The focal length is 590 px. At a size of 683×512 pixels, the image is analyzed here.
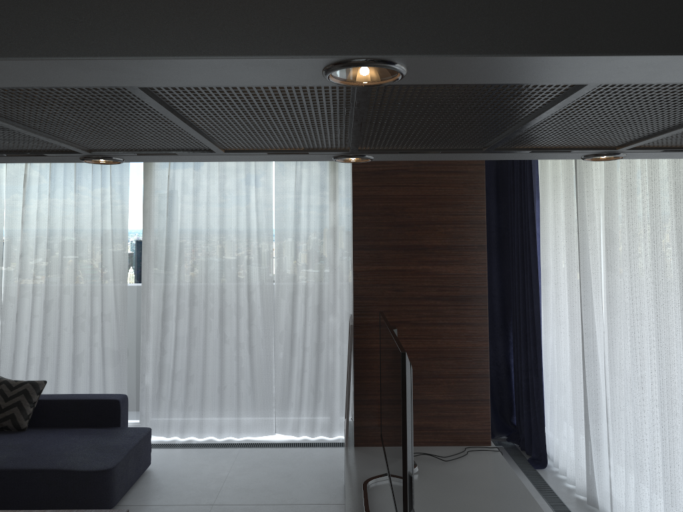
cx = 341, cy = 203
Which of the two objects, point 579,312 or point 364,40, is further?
point 579,312

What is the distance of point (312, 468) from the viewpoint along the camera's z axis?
4402 millimetres

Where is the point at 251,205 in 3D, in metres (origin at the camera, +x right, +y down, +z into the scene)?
(-0.79, 0.01, 5.17)

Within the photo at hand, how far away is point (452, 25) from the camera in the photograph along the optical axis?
0.34 m

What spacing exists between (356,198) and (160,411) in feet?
9.52

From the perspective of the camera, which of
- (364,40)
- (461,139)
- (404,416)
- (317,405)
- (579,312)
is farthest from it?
(317,405)

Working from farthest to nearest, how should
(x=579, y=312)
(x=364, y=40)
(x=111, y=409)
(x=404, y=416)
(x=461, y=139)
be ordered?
(x=111, y=409), (x=579, y=312), (x=404, y=416), (x=461, y=139), (x=364, y=40)

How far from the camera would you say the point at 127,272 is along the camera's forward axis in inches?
205

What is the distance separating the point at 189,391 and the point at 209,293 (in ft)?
2.81

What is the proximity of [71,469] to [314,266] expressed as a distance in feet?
7.78

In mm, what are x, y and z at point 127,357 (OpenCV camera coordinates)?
(-1875, 1343, 5152)

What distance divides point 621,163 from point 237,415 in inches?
144

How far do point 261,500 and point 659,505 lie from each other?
2348 mm

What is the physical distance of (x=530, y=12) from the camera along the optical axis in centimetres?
34

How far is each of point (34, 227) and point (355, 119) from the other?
5497mm

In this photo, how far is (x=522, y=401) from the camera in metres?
4.75

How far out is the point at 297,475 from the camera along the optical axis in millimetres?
4279

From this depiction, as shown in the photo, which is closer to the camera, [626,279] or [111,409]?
[626,279]

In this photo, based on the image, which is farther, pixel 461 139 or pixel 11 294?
pixel 11 294

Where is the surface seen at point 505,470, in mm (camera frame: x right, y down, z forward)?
(847, 1382, 3049)

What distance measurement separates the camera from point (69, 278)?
5.24m

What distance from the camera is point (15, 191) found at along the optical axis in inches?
206

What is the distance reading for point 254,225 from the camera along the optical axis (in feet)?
17.1
